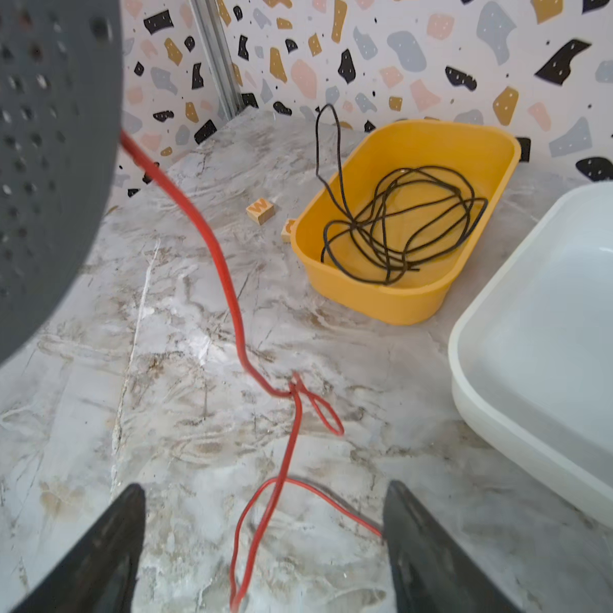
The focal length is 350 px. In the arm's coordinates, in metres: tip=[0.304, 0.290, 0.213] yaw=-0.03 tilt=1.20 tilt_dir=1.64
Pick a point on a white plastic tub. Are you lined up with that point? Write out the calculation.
White plastic tub: pixel (607, 339)
Going straight down, the gripper lands at: (333, 575)
Offset right in the image: about 0.240 m
Offset up in the image: about 0.136 m
Image right, in the arm's axes = (cos(yaw), sin(yaw)) = (cos(-0.03), sin(-0.03)) = (1.000, -0.030)
Image up, in the arm's axes = (-sin(yaw), cos(yaw)) = (0.030, 1.000)
Move = offset right * image right + offset up * image up = 0.240 * (1.000, -0.030) + 0.136 * (0.030, 1.000) = (0.244, 0.129) m
Target = tip + move = (0.304, 0.290) + (0.244, 0.129) = (0.548, 0.419) m
Length of the move = sqrt(0.244^2 + 0.129^2) = 0.276 m
Lined up (within 0.02 m)? 0.276 >= 0.02, so no
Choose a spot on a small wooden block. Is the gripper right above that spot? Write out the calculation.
Small wooden block: pixel (260, 209)
Going straight down, the gripper lands at: (333, 575)
Offset right in the image: about -0.045 m
Offset up in the image: about 0.383 m
Image right, in the arm's axes = (cos(yaw), sin(yaw)) = (cos(-0.03), sin(-0.03)) = (1.000, -0.030)
Image up, in the arm's axes = (-sin(yaw), cos(yaw)) = (0.030, 1.000)
Move = offset right * image right + offset up * image up = -0.045 * (1.000, -0.030) + 0.383 * (0.030, 1.000) = (-0.034, 0.384) m
Target = tip + move = (0.304, 0.290) + (-0.034, 0.384) = (0.270, 0.674) m
Length of the move = sqrt((-0.034)^2 + 0.384^2) = 0.386 m
Lined up (within 0.02 m)? 0.386 >= 0.02, so no
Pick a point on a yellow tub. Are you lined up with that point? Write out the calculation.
Yellow tub: pixel (474, 149)
Going straight down, the gripper lands at: (333, 575)
Offset right in the image: about 0.214 m
Offset up in the image: about 0.354 m
Image right, in the arm's axes = (cos(yaw), sin(yaw)) = (cos(-0.03), sin(-0.03)) = (1.000, -0.030)
Image up, in the arm's axes = (-sin(yaw), cos(yaw)) = (0.030, 1.000)
Move = offset right * image right + offset up * image up = 0.214 * (1.000, -0.030) + 0.354 * (0.030, 1.000) = (0.225, 0.348) m
Target = tip + move = (0.304, 0.290) + (0.225, 0.348) = (0.529, 0.638) m
Length of the move = sqrt(0.225^2 + 0.348^2) = 0.414 m
Lined up (within 0.02 m)? 0.414 >= 0.02, so no
